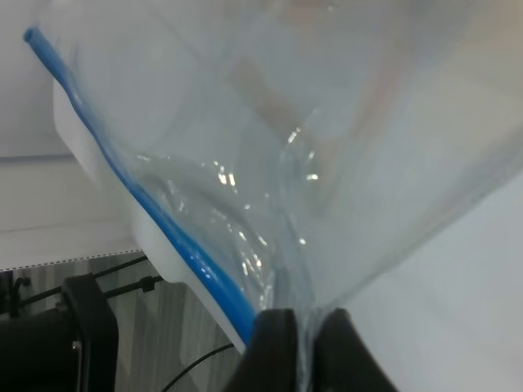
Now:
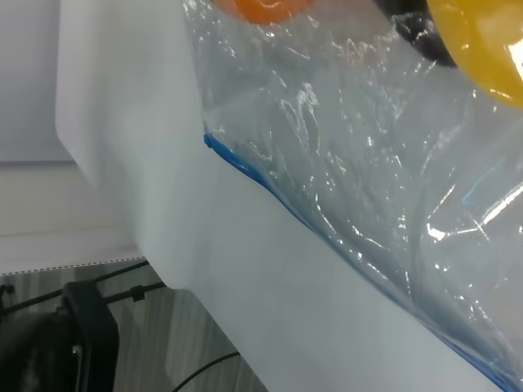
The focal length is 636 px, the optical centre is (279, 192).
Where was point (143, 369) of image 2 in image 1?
[158, 356]
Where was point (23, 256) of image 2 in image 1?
[32, 250]
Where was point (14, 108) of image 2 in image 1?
[11, 104]
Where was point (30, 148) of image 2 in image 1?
[30, 144]
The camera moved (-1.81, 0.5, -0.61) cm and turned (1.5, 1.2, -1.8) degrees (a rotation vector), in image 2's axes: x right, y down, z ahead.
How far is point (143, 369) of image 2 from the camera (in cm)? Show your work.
Same point in image 1: (158, 356)
Lens distortion: small
With the camera's turn undone = (158, 356) rotated by (-1.5, -1.2, 1.8) degrees = (138, 370)
Shift in x = 138 - 143 = -5 px, too small to triangulate
Depth: about 261.2 cm
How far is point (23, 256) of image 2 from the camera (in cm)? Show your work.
Same point in image 1: (32, 250)
Lens distortion: small
With the camera's turn undone = (32, 250) rotated by (-1.5, -1.2, 1.8) degrees = (14, 259)
Shift in x = 14 - 23 = -9 px, too small to triangulate
Depth: about 142.0 cm
